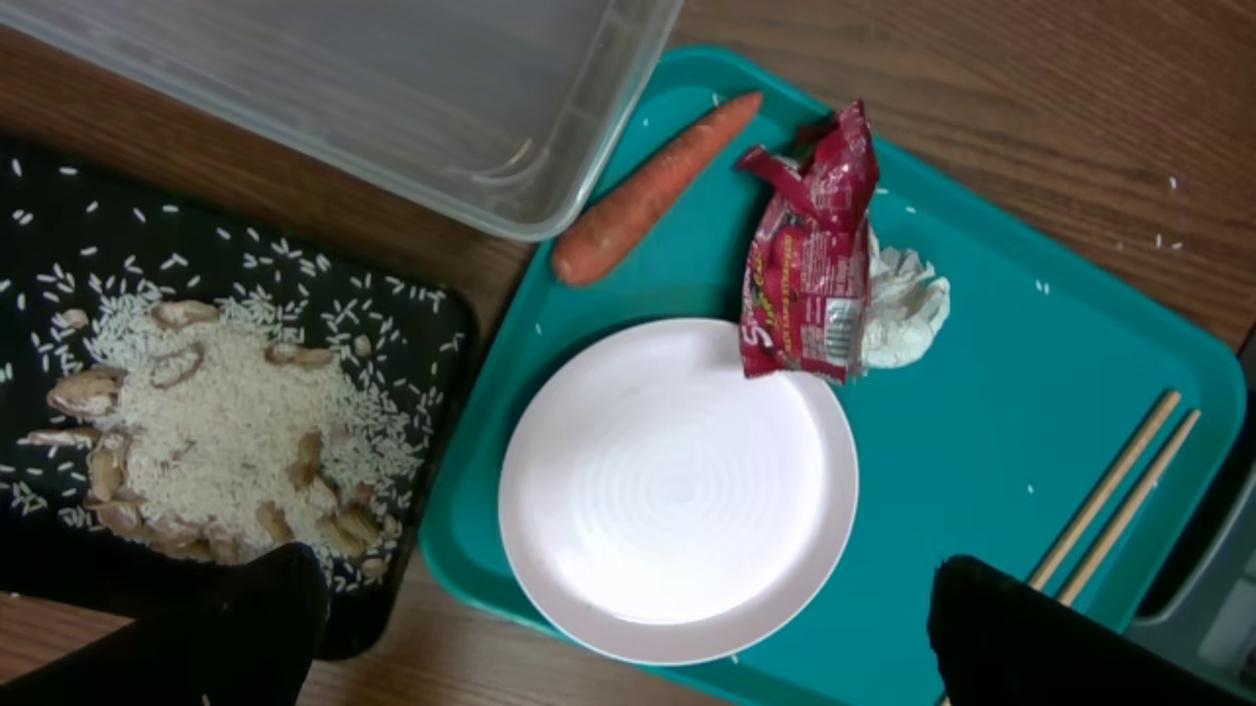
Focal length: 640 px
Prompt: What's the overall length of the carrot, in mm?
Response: Best guess, 124 millimetres.

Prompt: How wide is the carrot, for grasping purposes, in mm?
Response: 23 millimetres

